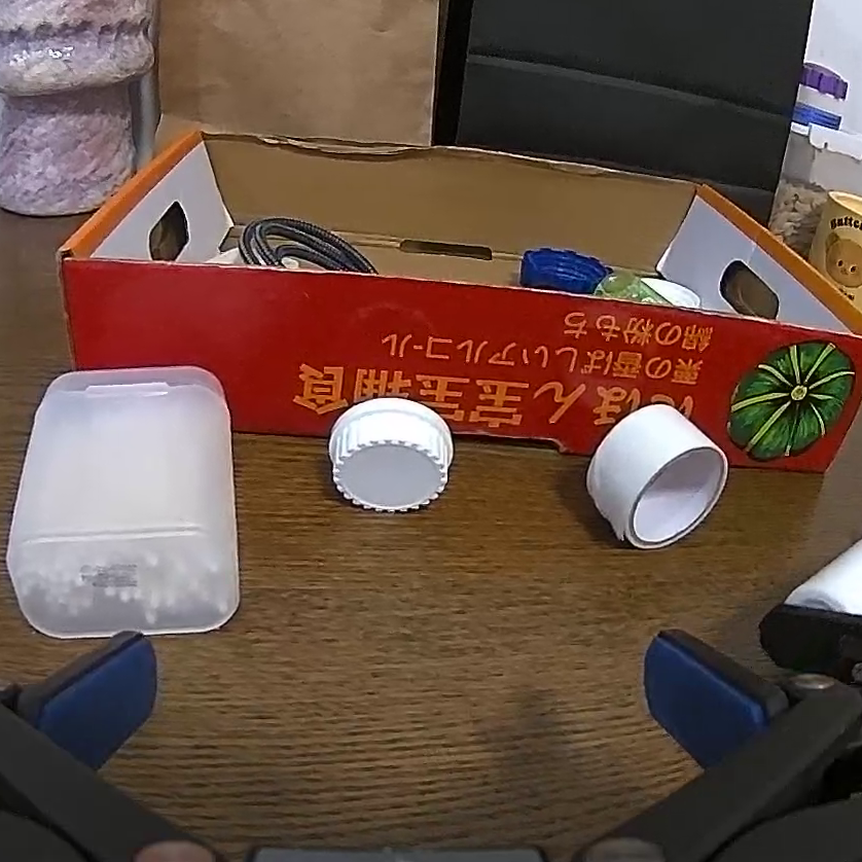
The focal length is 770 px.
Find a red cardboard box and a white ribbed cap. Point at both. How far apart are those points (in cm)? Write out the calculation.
Red cardboard box: at (517, 362), depth ~ 27.3 cm
White ribbed cap: at (392, 445), depth ~ 23.9 cm
Difference in the image plane ~ 5.4 cm
Depth difference = 27.3 - 23.9 = 3.4 cm
Distance = sqrt(difference in the image plane**2 + depth difference**2) = sqrt(5.4**2 + 3.4**2) = 6.4 cm
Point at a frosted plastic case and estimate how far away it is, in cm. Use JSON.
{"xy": [123, 515], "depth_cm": 19.1}
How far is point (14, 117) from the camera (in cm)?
45.1
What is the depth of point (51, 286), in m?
0.394
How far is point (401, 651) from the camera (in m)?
0.211
